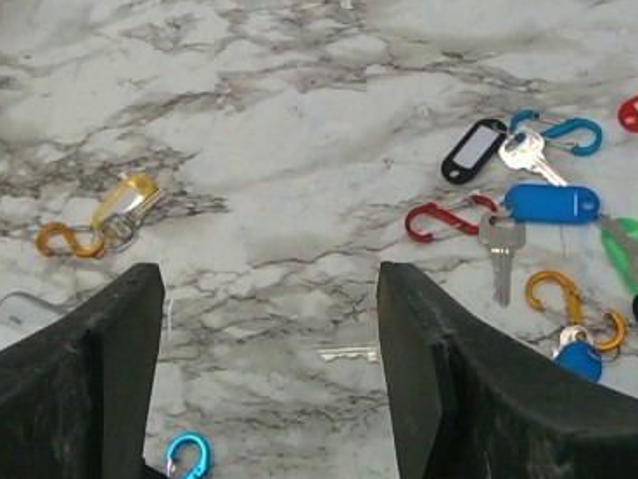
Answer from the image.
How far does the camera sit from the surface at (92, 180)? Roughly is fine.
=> I'd estimate 47 cm.
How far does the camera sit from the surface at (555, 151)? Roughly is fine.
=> I'd estimate 39 cm.
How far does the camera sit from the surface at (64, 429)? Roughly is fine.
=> I'd estimate 9 cm.
